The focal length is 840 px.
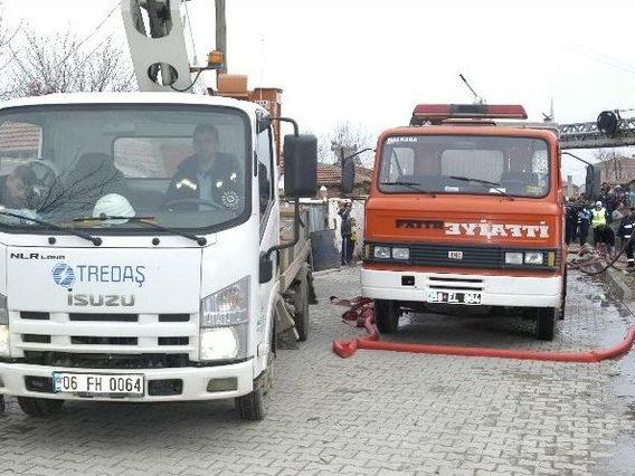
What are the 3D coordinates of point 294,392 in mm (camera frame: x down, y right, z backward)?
(1368, -202, -7458)

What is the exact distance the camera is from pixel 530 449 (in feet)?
19.1

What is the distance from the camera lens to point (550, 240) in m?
9.08

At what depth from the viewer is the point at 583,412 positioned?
6.85 meters

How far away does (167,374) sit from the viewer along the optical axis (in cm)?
529

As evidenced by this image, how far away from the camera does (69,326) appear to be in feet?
17.4

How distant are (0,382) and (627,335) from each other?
742cm

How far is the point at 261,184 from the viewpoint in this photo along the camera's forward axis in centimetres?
607

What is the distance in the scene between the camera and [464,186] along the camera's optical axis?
9.53 metres

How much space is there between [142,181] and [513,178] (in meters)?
5.16

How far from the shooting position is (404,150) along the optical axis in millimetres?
9940

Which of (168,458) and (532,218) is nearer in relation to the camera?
(168,458)

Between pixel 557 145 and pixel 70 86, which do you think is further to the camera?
pixel 70 86

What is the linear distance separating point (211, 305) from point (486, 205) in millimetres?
4626

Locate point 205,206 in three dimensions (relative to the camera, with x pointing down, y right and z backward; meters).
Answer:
(-0.21, -0.75, -5.61)

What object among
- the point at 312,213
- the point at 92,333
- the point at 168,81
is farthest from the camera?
the point at 312,213

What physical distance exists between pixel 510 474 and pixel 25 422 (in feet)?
11.6

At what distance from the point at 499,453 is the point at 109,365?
2665 millimetres

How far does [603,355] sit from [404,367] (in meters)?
2.19

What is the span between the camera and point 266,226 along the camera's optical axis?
633 cm

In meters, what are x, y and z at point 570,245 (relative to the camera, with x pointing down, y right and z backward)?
(0.25, 8.65, -28.78)

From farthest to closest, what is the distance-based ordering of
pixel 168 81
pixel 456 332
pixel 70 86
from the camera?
pixel 70 86 > pixel 456 332 > pixel 168 81

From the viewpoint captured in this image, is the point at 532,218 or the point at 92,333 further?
the point at 532,218
